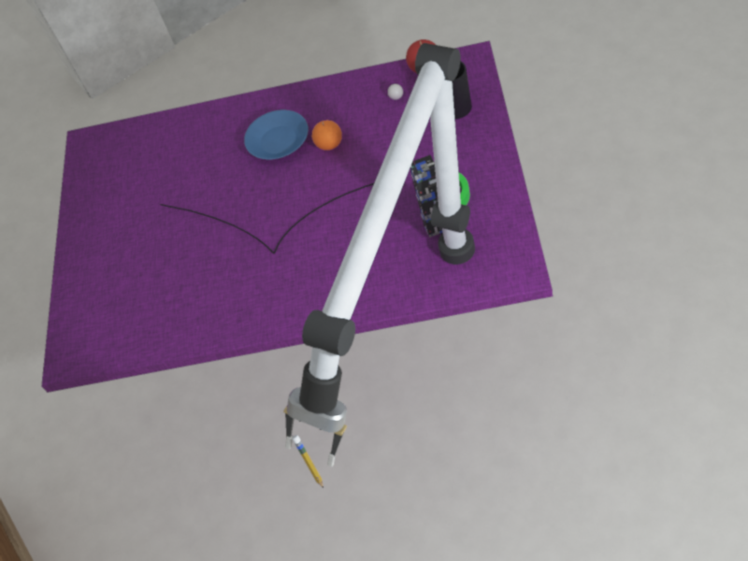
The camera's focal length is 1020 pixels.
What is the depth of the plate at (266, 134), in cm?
227.4
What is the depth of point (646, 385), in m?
2.565
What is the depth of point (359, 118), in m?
2.227
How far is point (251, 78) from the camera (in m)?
3.479
